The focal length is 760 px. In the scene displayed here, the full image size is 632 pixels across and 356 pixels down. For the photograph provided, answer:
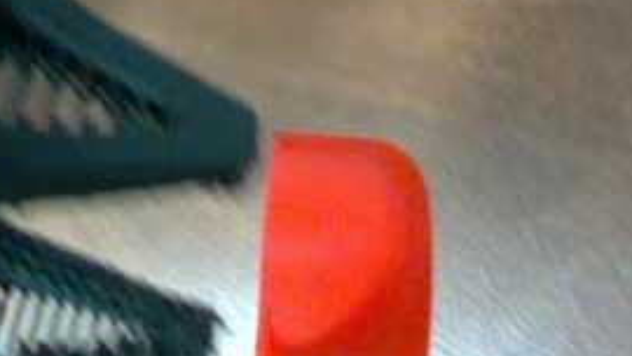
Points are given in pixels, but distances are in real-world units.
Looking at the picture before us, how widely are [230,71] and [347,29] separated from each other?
92 millimetres

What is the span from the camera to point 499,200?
227 mm

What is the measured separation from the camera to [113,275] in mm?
189

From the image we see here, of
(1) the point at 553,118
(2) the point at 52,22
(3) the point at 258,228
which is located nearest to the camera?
(2) the point at 52,22

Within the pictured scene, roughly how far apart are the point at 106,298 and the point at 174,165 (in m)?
0.08

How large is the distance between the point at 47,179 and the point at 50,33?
2.8cm

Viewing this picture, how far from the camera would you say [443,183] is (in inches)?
9.75

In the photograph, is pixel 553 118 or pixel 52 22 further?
pixel 553 118

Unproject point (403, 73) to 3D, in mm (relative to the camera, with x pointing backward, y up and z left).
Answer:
(-278, 37, -31)

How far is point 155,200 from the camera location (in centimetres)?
41.9

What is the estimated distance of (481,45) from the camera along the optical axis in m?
0.25

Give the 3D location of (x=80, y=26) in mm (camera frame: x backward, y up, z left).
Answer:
(-124, 24, 38)

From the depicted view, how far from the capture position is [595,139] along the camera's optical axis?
20.7 centimetres

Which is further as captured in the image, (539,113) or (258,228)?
(258,228)

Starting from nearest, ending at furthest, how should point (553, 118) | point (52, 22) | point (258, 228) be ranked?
point (52, 22) → point (553, 118) → point (258, 228)

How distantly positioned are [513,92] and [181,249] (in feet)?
0.67

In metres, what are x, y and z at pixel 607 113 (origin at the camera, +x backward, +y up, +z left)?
(-0.207, 0.016, -0.076)

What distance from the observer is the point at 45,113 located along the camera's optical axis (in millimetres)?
111

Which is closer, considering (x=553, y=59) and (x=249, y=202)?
(x=553, y=59)

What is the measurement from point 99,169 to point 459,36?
176 mm

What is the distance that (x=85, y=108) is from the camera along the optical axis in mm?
117

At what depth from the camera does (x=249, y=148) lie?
121mm

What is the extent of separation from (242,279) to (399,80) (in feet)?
0.37
